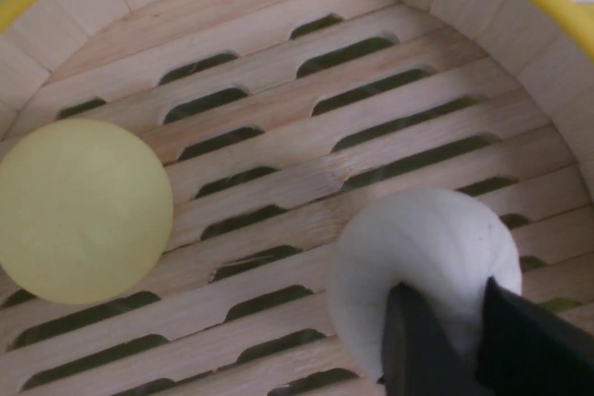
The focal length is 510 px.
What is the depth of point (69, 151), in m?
0.143
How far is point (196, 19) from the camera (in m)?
0.181
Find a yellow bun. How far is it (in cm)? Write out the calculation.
Position in the image: (80, 198)
Edges: (78, 119), (78, 303)
Apparent span = 303 − 119 = 184 px
Real span ≈ 5.3 cm
Distance from the camera = focal length × real span ÷ apparent span = 510 × 5.3 ÷ 184 = 14.7 cm
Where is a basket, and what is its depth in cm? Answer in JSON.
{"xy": [314, 98], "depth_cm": 17.2}
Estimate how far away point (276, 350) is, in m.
0.163
